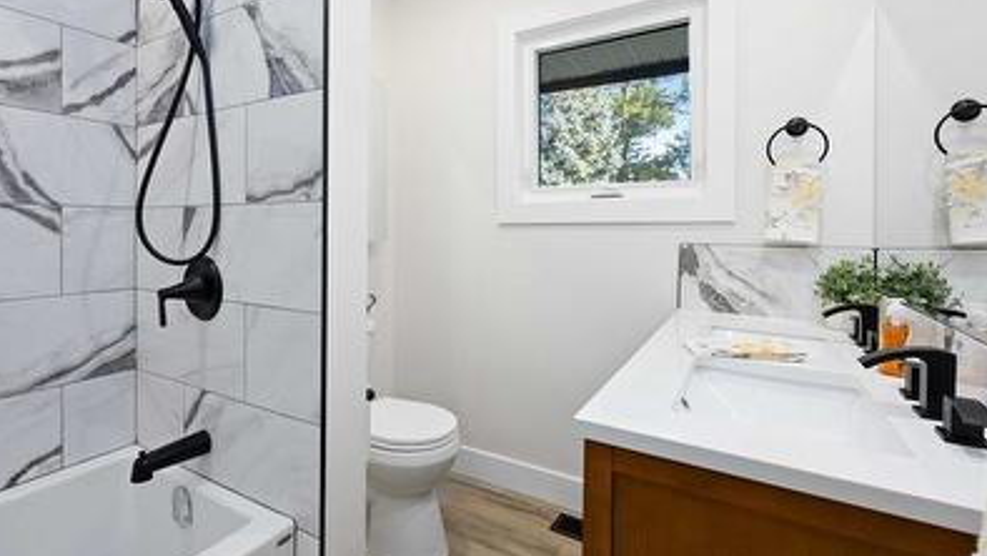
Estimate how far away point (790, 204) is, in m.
1.69
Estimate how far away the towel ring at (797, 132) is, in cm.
171.5
